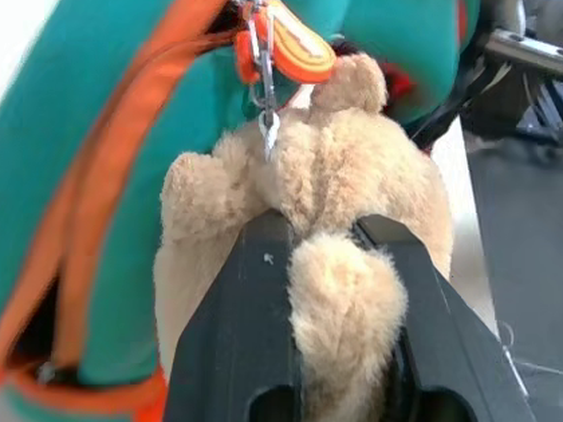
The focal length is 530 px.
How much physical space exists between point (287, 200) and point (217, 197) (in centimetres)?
1.4

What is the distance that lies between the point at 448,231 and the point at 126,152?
69mm

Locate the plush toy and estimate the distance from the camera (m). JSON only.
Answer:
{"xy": [322, 165], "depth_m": 0.094}

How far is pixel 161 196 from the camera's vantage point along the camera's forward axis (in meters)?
0.102

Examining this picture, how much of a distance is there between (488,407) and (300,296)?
0.025 metres

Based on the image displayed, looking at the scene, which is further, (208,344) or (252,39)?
(252,39)

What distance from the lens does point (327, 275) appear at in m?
0.068

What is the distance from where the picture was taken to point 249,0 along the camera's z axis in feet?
0.347

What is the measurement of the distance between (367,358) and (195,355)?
2.1 centimetres

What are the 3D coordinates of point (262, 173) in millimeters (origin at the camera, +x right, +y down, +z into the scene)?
(-4, -7, 94)

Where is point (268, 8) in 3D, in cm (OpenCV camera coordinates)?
(-0.3, -4.1, 10.4)

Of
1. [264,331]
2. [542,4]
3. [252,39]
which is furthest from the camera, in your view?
[542,4]

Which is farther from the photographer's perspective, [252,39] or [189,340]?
[252,39]

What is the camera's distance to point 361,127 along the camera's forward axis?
3.97 inches

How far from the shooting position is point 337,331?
6.3 cm

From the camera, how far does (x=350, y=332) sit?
6.4cm

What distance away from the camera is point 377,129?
0.336ft

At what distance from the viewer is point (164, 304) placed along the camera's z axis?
0.104 meters
